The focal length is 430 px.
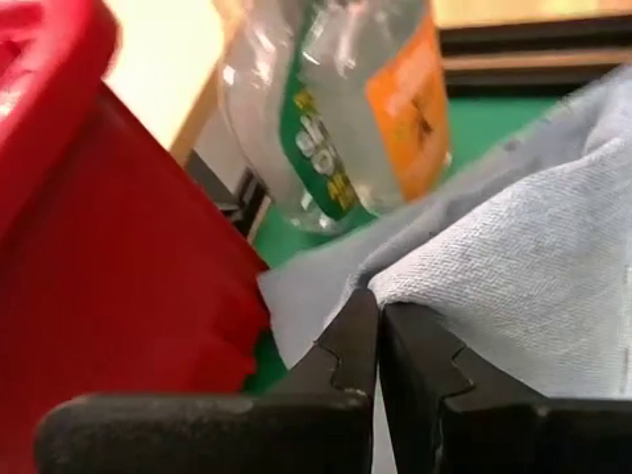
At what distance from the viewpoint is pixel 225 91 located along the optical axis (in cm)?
25.4

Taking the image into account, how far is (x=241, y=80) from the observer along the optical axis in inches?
9.68

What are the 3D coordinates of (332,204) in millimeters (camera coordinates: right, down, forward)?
(12, -24, 312)

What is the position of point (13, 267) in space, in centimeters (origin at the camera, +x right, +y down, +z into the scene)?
(-9.3, 1.0, 13.3)

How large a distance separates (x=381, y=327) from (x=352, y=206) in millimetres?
239

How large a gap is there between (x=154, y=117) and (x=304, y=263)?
296 millimetres

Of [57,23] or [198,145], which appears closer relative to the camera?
[57,23]

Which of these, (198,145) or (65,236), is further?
(198,145)

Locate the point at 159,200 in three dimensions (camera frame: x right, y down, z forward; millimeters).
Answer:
(-70, -16, 193)

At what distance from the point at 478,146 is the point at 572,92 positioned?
8.4 cm

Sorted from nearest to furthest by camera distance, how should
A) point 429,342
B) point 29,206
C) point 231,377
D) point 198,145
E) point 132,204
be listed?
point 429,342 → point 29,206 → point 132,204 → point 231,377 → point 198,145

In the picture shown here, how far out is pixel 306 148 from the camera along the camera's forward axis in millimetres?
270

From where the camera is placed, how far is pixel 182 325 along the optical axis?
0.210 metres

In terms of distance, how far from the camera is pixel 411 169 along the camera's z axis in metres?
0.282

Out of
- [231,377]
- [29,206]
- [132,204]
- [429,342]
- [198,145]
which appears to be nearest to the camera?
[429,342]

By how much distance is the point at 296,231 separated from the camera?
34.5cm

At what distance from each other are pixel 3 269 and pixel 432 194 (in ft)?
0.806

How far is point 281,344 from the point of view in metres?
0.280

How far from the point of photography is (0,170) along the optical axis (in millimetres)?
114

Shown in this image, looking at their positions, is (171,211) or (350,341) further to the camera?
(171,211)

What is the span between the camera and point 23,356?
138 mm

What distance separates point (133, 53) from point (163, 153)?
1.517ft

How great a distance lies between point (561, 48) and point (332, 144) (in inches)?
8.89
